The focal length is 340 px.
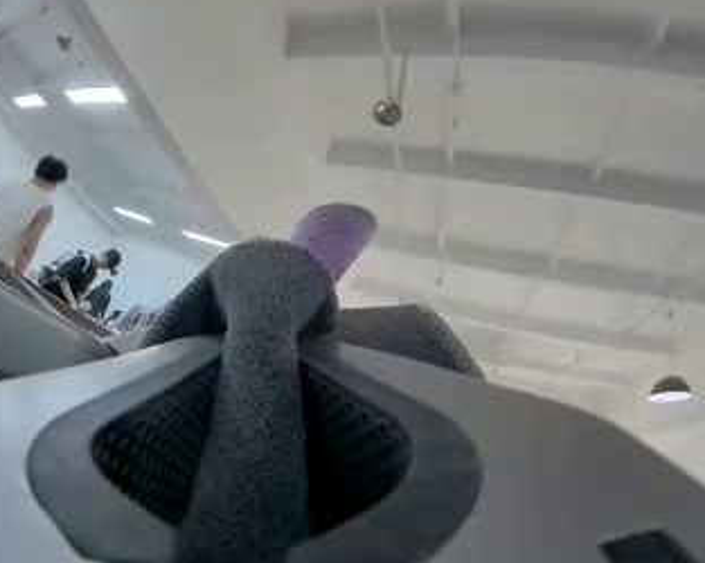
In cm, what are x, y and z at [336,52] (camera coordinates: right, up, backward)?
(-5.0, 179.8, -233.0)

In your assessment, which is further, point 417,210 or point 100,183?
point 100,183

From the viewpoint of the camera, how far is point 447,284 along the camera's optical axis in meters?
5.65

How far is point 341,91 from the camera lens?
2973mm

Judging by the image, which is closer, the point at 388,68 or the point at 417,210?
the point at 388,68

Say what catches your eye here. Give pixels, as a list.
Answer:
- grey cloth [248, 453]

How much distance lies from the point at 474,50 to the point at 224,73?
1.83 m

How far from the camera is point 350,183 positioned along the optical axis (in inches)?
165.81

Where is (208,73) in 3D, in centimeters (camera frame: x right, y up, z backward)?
(-92.3, 135.5, -181.5)

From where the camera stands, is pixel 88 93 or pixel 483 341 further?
pixel 483 341

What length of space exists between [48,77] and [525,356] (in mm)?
10273

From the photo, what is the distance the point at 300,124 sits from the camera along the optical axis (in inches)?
128.27

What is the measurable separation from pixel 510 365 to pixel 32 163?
10402 millimetres

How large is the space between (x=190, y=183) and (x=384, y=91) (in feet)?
6.41

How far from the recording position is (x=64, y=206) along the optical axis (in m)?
5.23

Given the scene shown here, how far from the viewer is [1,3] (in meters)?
2.10

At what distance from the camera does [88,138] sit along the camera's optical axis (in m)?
5.32

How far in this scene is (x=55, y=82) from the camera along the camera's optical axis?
12.279 ft
